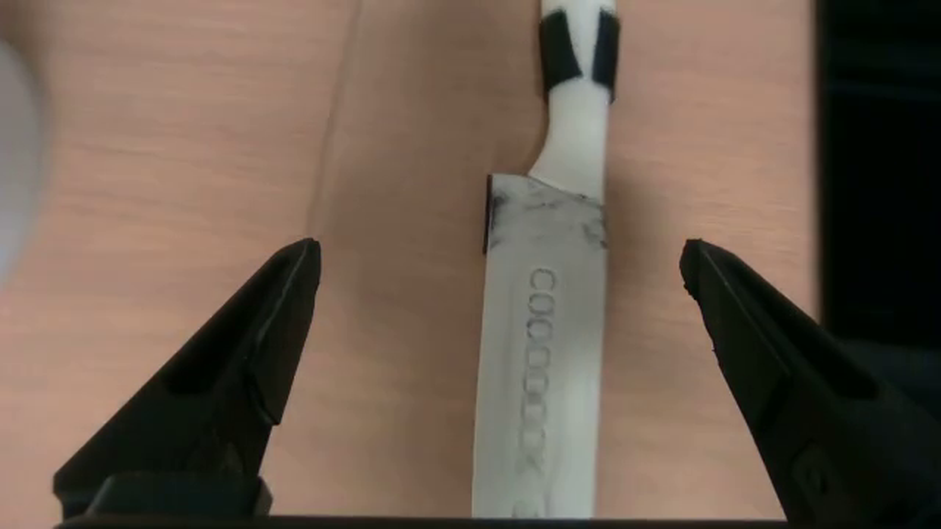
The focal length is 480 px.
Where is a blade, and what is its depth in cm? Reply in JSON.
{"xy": [497, 272], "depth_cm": 18.6}
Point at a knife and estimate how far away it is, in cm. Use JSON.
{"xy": [552, 338], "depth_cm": 17.9}
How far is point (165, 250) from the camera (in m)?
0.200
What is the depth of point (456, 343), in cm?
19.0
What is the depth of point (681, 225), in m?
0.201
